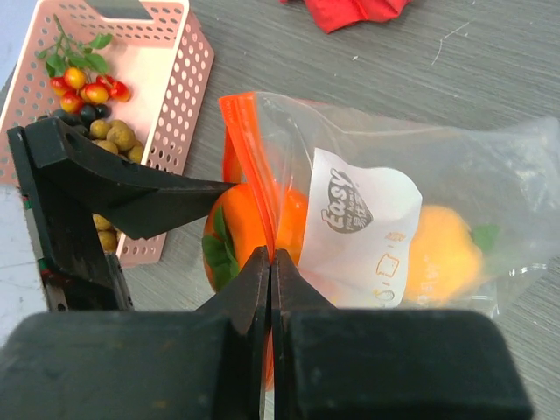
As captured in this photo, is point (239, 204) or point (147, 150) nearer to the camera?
point (239, 204)

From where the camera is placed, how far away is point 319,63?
0.386 meters

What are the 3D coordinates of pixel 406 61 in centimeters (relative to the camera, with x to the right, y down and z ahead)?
(13.9, -16.1, 36.1)

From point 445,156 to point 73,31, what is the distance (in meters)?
0.467

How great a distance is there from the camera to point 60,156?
125mm

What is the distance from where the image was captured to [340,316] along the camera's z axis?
0.035 metres

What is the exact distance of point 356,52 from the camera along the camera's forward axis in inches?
14.83

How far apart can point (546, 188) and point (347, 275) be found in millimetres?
253

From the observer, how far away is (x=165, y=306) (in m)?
0.396

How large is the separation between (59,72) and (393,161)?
0.408 metres

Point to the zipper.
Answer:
[250, 149]

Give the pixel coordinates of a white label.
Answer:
(359, 215)

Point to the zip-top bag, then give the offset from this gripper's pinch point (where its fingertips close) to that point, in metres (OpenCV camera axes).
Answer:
[455,166], offset (0.175, -0.063, 0.178)

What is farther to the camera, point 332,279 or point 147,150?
point 147,150

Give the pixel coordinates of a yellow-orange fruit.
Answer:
(447, 245)

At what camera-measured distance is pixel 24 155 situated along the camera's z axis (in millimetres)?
123

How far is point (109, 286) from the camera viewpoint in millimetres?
148

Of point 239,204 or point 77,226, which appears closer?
point 77,226

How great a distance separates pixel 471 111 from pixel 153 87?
14.61 inches

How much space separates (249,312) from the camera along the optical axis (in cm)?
7.9

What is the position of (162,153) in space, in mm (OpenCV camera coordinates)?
(-120, -64, 363)
